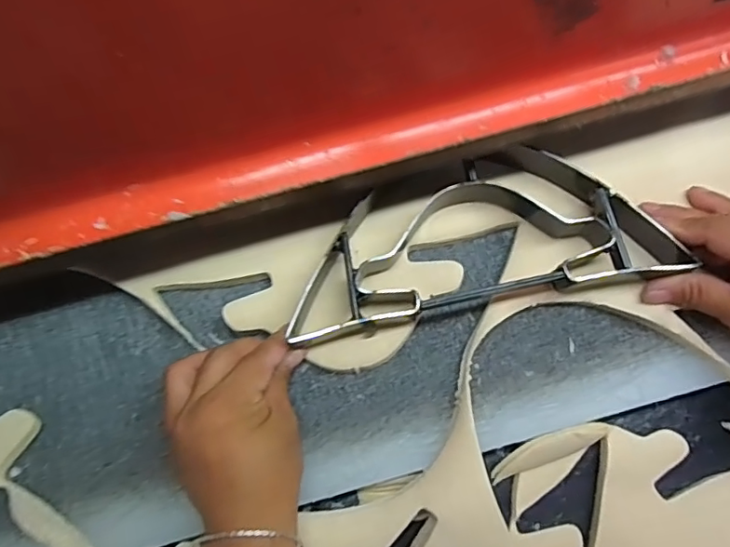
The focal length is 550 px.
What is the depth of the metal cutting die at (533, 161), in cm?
37.7
